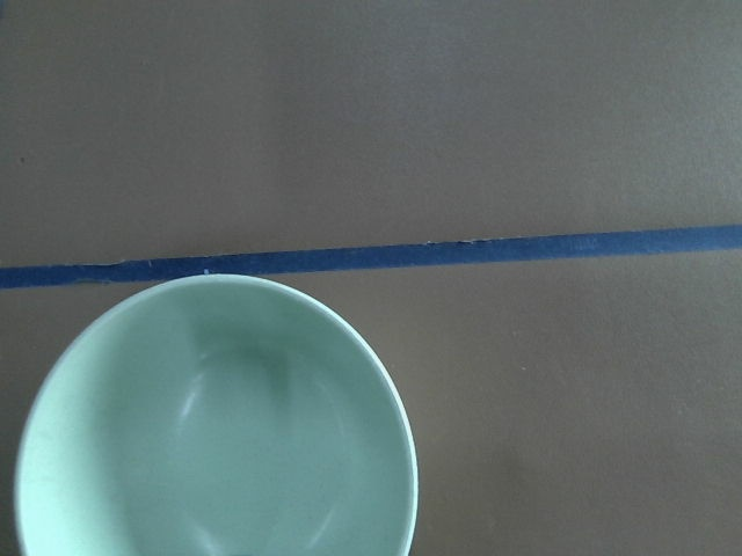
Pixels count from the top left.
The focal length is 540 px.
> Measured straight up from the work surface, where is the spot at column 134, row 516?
Its height is 21 millimeters.
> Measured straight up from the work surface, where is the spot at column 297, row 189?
It's 0 millimeters up.
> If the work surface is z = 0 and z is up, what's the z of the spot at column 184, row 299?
It's 46 millimeters up.
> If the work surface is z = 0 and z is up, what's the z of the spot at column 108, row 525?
It's 29 millimeters up.
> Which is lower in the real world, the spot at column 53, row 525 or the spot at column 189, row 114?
The spot at column 189, row 114 is lower.
